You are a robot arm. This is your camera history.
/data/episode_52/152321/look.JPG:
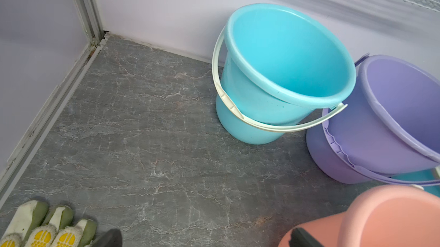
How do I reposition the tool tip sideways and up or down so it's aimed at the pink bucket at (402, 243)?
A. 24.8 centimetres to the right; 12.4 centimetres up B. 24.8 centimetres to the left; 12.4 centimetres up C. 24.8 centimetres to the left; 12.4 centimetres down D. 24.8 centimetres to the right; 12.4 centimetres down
D
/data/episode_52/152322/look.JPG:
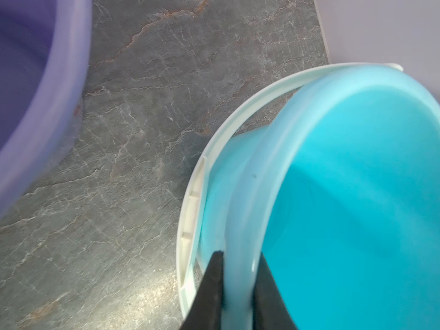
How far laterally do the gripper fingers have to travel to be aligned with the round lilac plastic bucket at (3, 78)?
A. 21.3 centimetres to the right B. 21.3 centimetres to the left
B
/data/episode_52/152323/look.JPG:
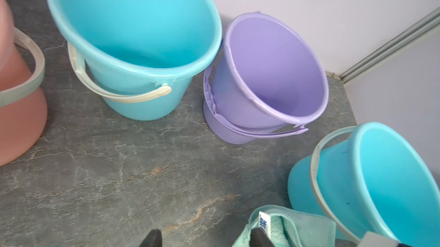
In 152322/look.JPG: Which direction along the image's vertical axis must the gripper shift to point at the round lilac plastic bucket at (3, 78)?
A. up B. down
A
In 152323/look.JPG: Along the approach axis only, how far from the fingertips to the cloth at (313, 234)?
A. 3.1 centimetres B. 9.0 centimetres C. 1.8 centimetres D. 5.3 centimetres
B
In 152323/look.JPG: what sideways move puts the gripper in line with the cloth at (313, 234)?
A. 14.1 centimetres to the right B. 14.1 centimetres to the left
A
